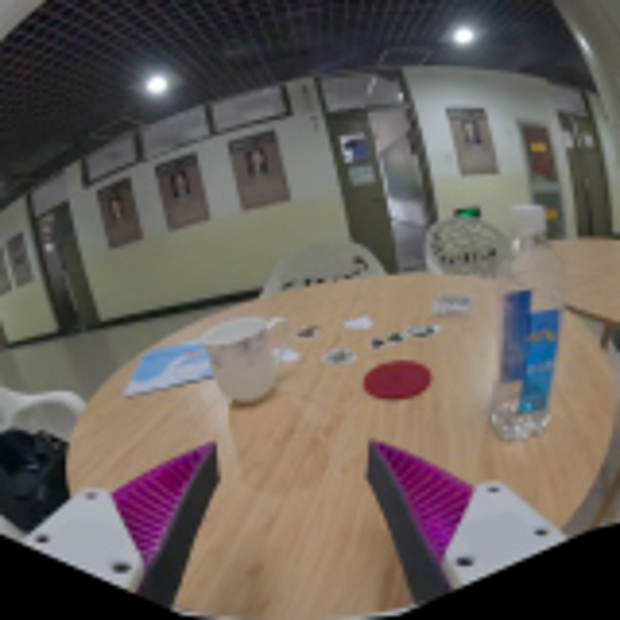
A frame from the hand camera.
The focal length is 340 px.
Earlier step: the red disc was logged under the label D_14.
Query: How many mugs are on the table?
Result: There is one mug on the table.
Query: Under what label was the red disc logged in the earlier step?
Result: The red disc was logged under the label D_14.
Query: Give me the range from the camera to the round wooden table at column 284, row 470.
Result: 31 centimetres
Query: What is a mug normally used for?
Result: Holding drinks
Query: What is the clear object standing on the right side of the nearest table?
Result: A plastic bottle
